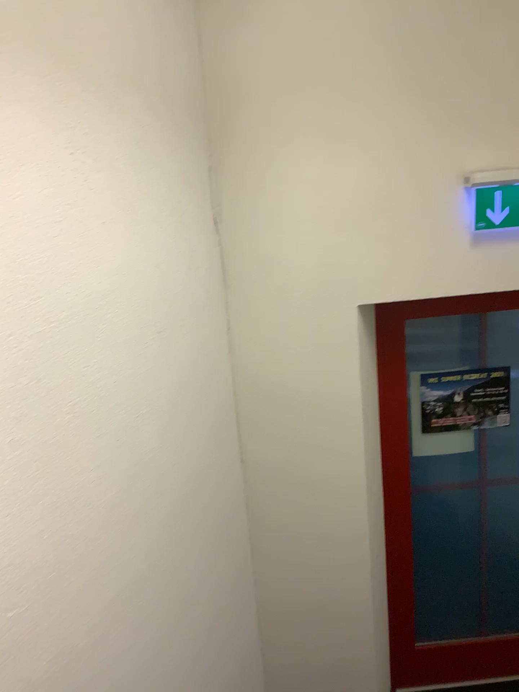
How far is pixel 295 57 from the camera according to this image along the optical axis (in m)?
2.04

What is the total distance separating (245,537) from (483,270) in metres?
1.45

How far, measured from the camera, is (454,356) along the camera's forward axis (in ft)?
8.65

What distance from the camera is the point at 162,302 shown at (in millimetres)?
1818

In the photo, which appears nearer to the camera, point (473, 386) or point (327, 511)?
point (327, 511)

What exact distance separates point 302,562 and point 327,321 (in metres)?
1.05

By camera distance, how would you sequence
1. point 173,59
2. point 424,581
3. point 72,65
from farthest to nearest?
point 424,581 > point 173,59 > point 72,65

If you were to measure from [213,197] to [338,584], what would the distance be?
5.56ft

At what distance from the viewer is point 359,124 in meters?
2.10

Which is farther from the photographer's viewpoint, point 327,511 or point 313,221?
point 327,511

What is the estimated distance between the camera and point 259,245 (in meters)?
2.18

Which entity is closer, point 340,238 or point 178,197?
point 178,197

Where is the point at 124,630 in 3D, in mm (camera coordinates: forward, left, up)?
(1598, 373, -811)

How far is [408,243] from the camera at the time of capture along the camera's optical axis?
2197 mm

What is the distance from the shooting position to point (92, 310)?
4.85 feet

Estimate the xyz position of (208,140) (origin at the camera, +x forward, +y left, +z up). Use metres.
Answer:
(2.08, 0.18, 0.72)

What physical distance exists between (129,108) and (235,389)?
43.9 inches

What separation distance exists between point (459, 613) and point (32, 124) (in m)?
3.06

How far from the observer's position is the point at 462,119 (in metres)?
2.11

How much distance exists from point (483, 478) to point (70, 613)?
6.95 feet

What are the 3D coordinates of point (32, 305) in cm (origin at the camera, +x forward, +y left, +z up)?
(127, 50, 7)

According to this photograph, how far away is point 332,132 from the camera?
2.10 meters

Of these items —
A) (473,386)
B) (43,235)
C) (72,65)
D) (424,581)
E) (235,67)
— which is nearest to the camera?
(43,235)
